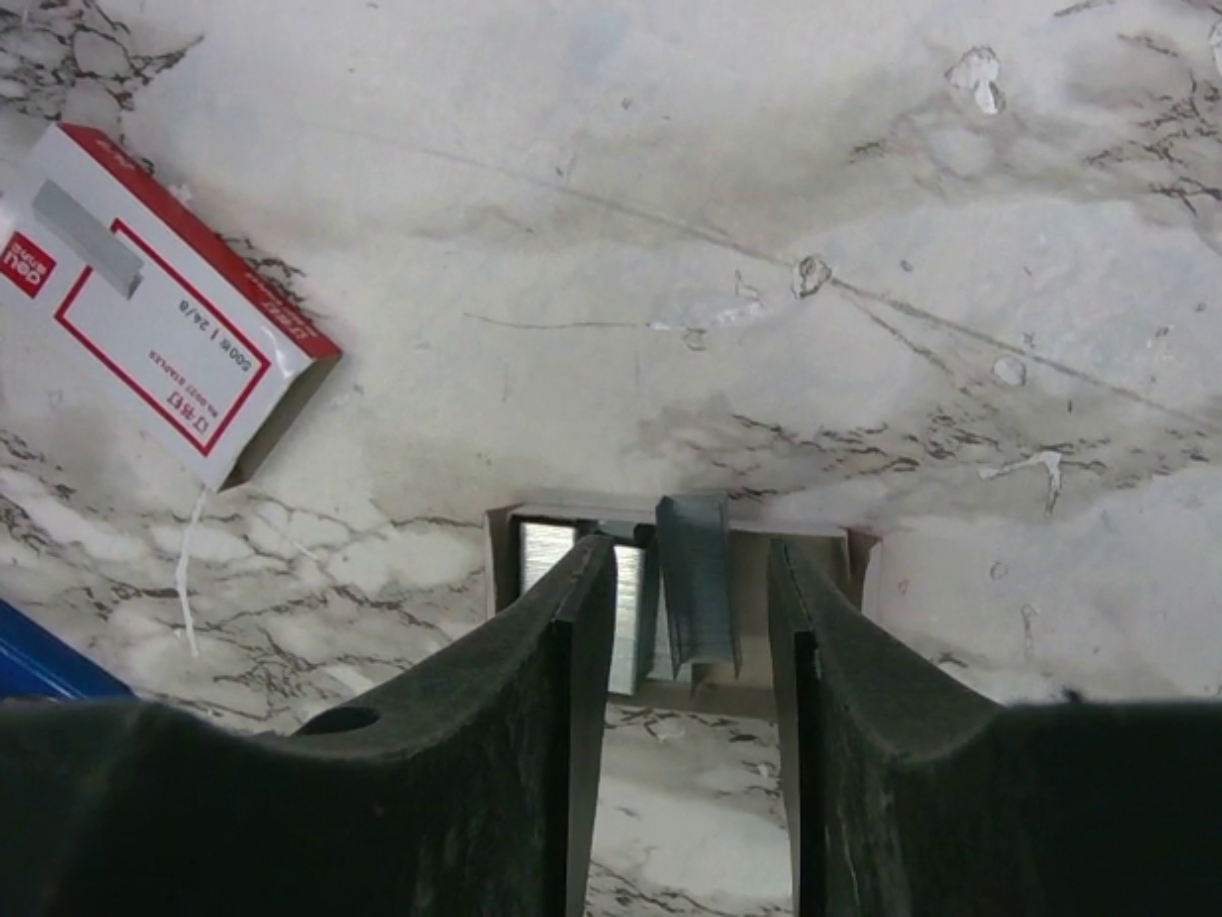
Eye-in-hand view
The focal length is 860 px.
Q: Can I get the width of the small carton seen at (204, 353) in inches?
A: 1.6 in.
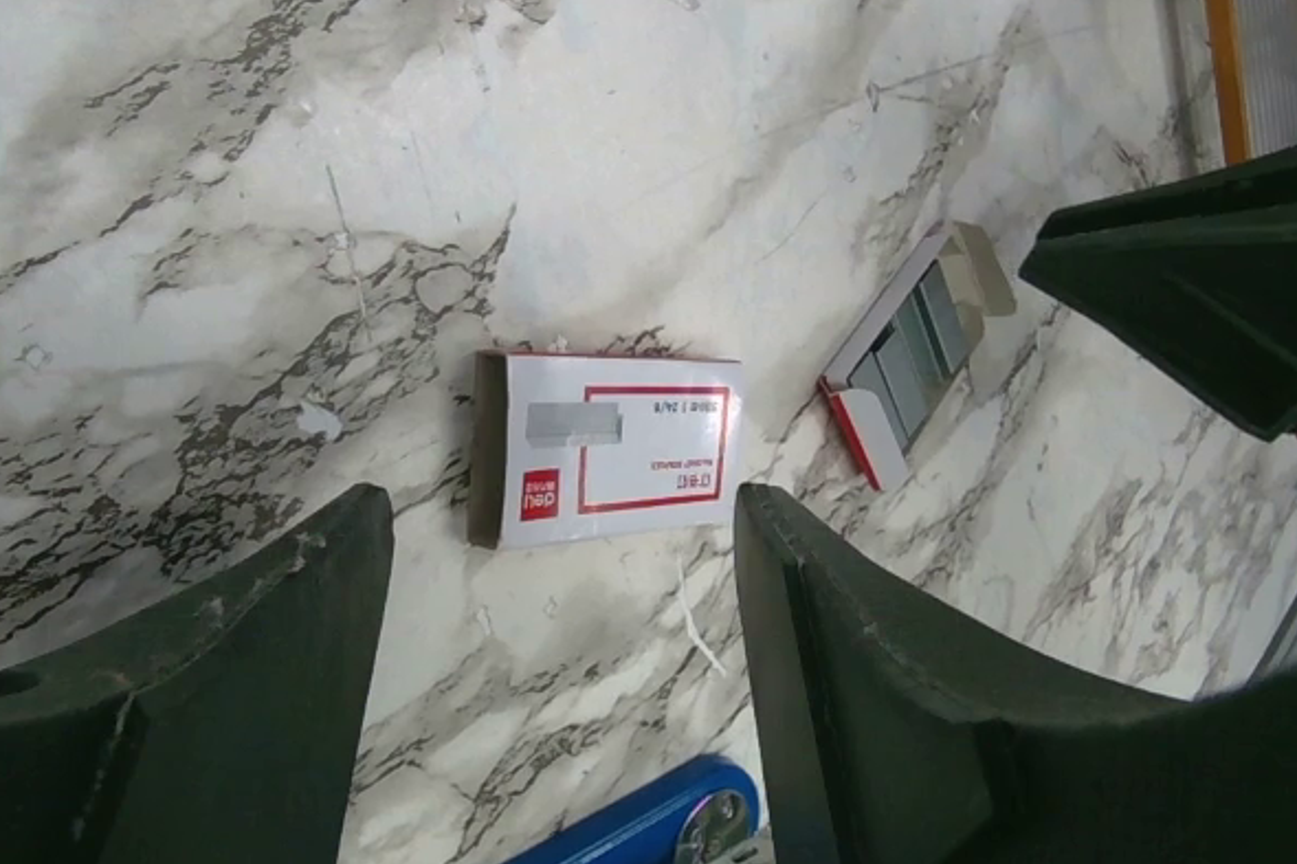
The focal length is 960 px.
Q: Can I get the width of the box seen at (607, 429) in inches?
A: 1.5 in.
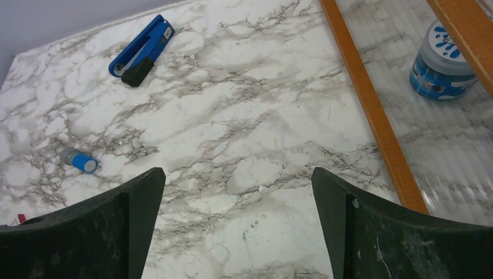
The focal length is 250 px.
Q: Can I get the width of the stapler in inches?
A: 2.4 in.
